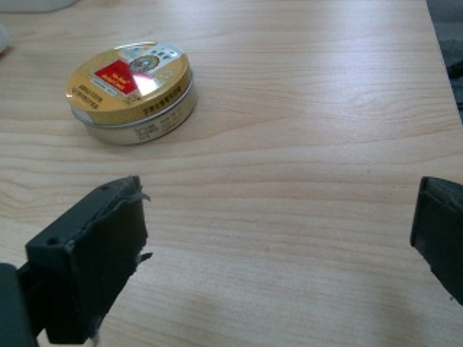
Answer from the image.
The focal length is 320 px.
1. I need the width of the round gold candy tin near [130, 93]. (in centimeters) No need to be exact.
6 cm or so.
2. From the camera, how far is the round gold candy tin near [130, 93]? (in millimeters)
About 162 mm from the camera.
